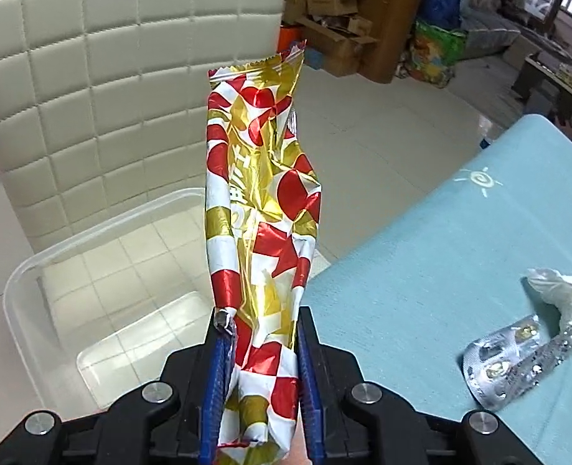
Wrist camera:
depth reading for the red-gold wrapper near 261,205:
14 cm
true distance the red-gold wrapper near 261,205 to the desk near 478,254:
17 cm
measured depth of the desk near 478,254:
24 cm
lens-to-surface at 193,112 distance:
49 cm
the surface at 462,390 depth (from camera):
17 cm
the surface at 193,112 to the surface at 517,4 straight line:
592 cm
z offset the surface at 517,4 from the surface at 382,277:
387 cm
